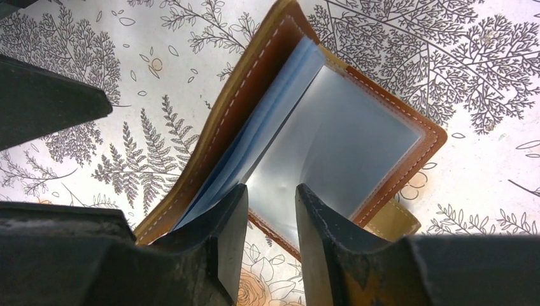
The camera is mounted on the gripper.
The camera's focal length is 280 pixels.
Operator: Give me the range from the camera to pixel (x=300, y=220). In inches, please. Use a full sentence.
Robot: The camera is separated from pixel (x=300, y=220) by 5.0 in.
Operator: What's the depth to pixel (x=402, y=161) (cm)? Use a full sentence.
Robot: Measured from the camera, pixel (x=402, y=161) is 13.3 cm away.
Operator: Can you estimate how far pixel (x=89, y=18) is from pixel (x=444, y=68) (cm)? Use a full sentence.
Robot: Measured in 3D, the distance from pixel (x=444, y=68) to pixel (x=89, y=18) is 20.8 cm.
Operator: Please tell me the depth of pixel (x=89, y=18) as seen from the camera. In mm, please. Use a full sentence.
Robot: Looking through the camera, pixel (x=89, y=18) is about 173 mm away.
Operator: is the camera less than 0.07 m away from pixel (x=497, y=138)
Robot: Nope
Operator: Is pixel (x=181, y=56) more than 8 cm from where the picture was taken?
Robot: Yep
